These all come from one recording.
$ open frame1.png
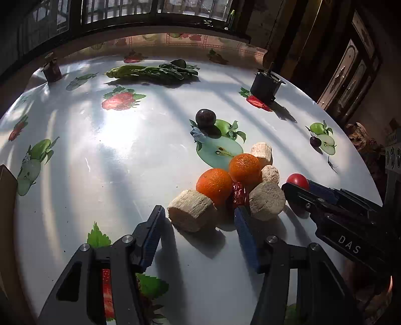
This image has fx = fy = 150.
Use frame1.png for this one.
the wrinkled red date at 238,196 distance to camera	0.127 meters
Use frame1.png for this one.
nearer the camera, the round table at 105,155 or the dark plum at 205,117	the round table
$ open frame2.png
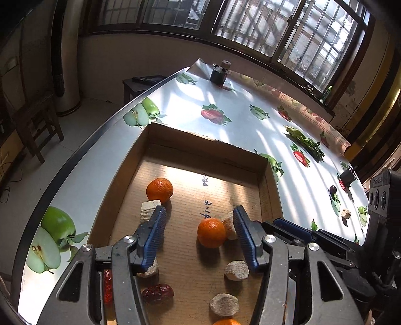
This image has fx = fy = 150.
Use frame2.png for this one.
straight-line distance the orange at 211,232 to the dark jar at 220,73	0.512 meters
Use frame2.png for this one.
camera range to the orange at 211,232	0.144 meters
